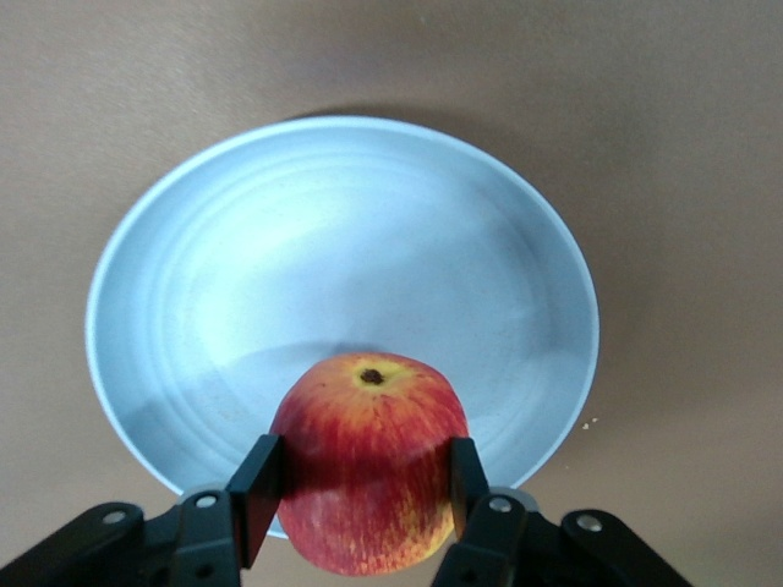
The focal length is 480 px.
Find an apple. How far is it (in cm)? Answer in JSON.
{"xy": [368, 421], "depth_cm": 14.3}
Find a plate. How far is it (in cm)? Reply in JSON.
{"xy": [311, 239], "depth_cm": 18.4}
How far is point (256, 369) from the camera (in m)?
0.21
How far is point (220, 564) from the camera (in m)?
0.09
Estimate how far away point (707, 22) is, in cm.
16.3
